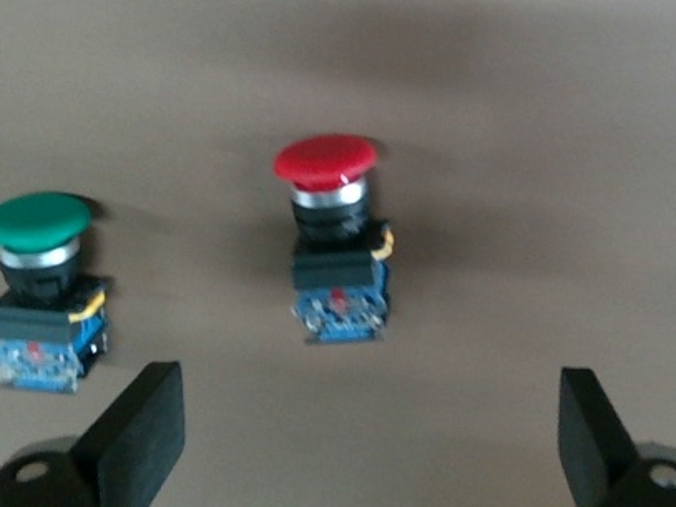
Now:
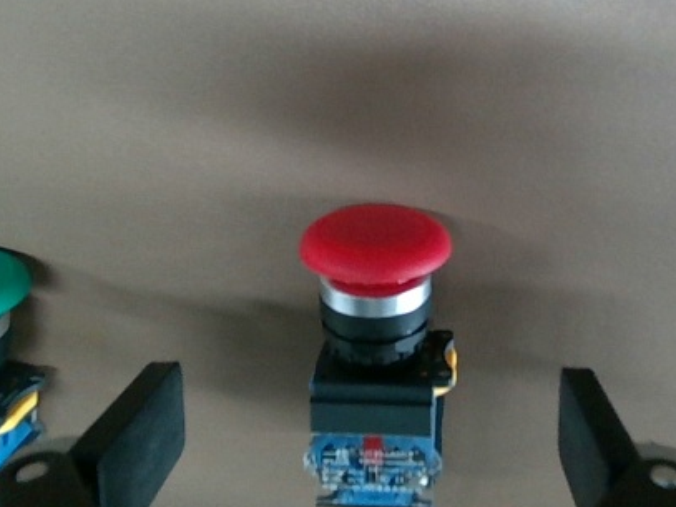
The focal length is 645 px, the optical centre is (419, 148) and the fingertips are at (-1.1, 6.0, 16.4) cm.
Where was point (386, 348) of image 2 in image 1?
[338, 228]
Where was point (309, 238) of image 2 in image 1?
[280, 158]
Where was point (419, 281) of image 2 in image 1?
[355, 179]
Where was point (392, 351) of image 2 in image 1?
[343, 230]
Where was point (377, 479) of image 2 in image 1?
[343, 320]
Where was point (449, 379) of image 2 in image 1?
[383, 247]
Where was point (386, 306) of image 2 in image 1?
[334, 198]
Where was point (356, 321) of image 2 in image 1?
[315, 211]
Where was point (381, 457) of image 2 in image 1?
[343, 304]
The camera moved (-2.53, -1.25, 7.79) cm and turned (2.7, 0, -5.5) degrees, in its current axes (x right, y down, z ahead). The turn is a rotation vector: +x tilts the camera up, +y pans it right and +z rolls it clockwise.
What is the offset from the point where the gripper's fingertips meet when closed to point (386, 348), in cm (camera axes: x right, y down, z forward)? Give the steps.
In image 1: (338, 228)
Lens distortion: small
Corrected for the turn = (338, 228) rotated by (-2.7, 0, 5.5) degrees = (329, 251)
Shift in y = 251 - 348 = -97 px
Pixels from centre = 251 - 148 = 103 px
Depth = (focal length * move down - pixels from centre * move ahead) / shift = (645 * (-1.25) - 103 * 7.79) / (-97) = (-806.25 - 802.37) / (-97) = -1608.62 / (-97) = 16.6 cm
Right of the camera = (x - centre x) * depth / focal length = (386 - 419) * 16.6 / 645 = -0.8 cm
Down from the camera = (y - centre y) * depth / focal length = (348 - 148) * 16.6 / 645 = 5.1 cm
From the fingertips = (right, down, depth) - fingertips = (-0.8, 5.1, 16.6) - (-1.1, 6.0, 16.4) = (0.3, -0.9, 0.2) cm
If I closed now, would that point be between the fingertips? yes
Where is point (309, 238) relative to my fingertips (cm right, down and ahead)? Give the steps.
In image 1: (280, 158)
Lens distortion: small
Corrected for the turn = (280, 158) rotated by (-2.7, 0, 5.5) degrees = (278, 175)
Shift in y = 175 - 238 = -63 px
Pixels from centre = 175 - 148 = 27 px
Depth = (focal length * move down - pixels from centre * move ahead) / shift = (645 * (-1.25) - 27 * 7.79) / (-63) = (-806.25 - 210.33) / (-63) = -1016.58 / (-63) = 16.1 cm
Right of the camera = (x - centre x) * depth / focal length = (309 - 419) * 16.1 / 645 = -2.7 cm
Down from the camera = (y - centre y) * depth / focal length = (238 - 148) * 16.1 / 645 = 2.2 cm
From the fingertips = (right, down, depth) - fingertips = (-2.7, 2.2, 16.1) - (-1.1, 6.0, 16.4) = (-1.6, -3.8, -0.3) cm
If I closed now, would that point be between the fingertips? no
